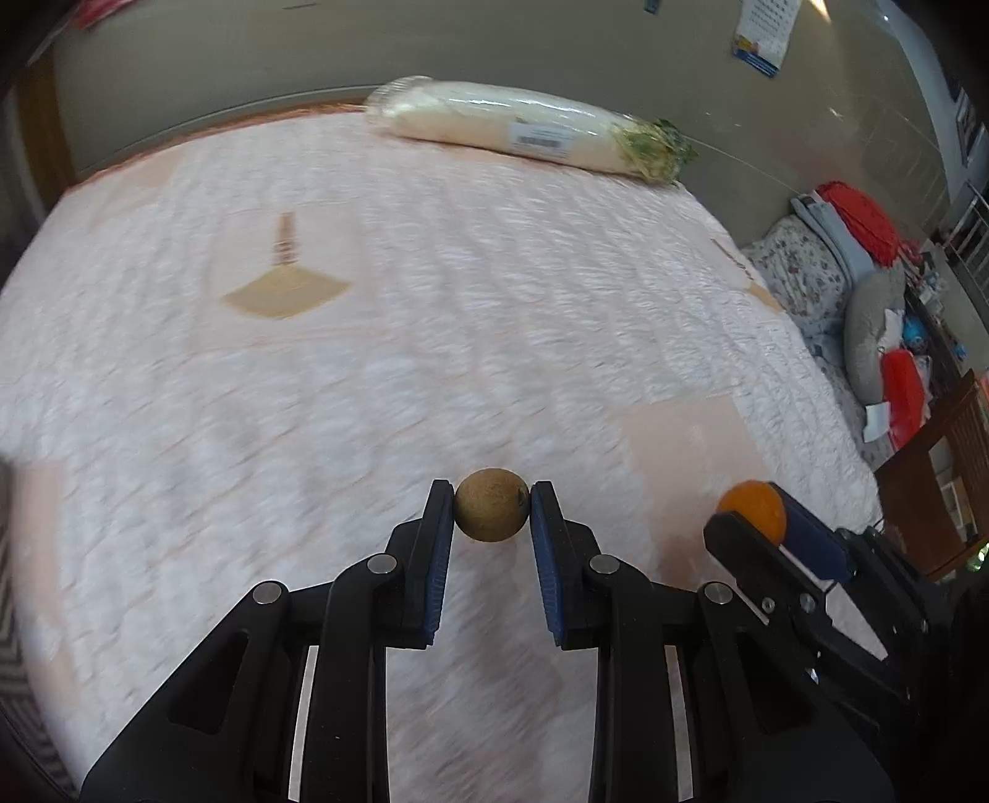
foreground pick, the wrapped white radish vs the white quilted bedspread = white quilted bedspread
